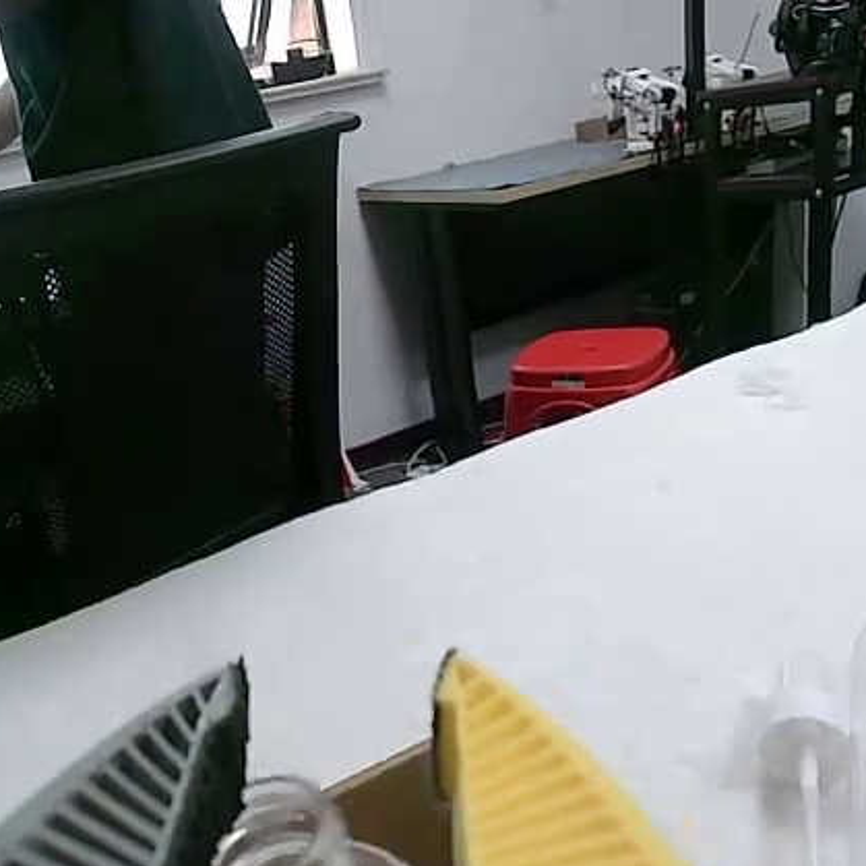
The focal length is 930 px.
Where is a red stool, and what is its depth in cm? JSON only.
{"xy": [571, 373], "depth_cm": 166.4}
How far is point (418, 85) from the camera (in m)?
2.296
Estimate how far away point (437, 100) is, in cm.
232.6
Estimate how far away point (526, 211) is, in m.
2.272
